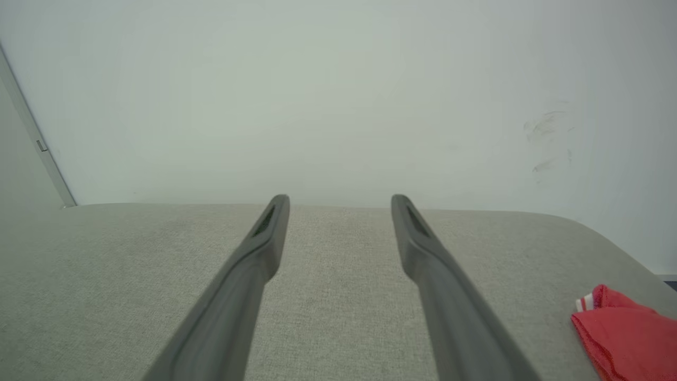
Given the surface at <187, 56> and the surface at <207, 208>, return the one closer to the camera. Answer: The surface at <207, 208>.
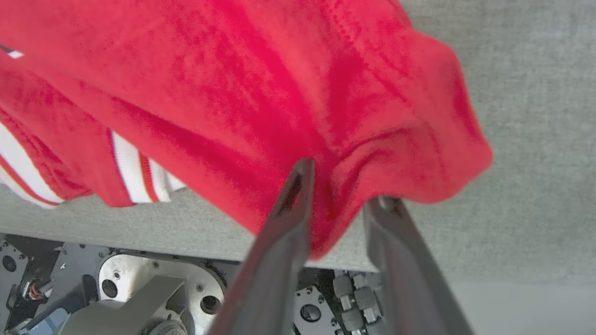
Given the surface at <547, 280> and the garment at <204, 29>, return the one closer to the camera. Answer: The garment at <204, 29>.
